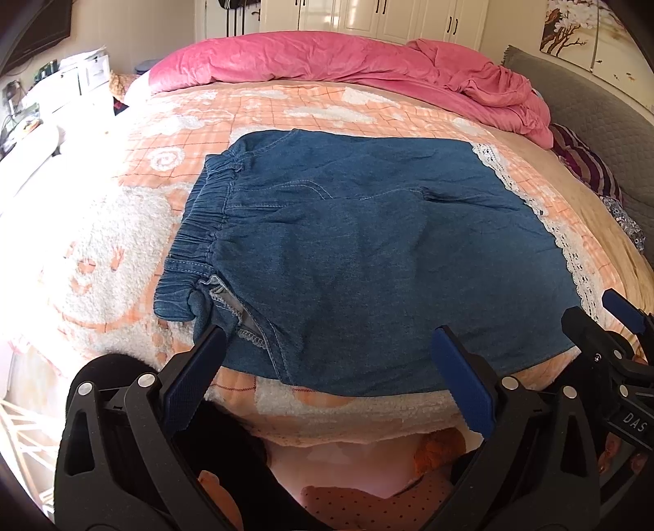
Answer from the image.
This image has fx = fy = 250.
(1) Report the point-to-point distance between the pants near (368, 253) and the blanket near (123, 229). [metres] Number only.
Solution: 0.25
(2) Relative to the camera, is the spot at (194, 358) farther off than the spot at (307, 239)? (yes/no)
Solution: no
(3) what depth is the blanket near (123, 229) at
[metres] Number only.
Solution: 0.20
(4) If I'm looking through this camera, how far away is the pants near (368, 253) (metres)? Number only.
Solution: 0.20
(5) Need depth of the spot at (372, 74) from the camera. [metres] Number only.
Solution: 0.69
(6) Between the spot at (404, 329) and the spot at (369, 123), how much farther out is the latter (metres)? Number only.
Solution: 0.26
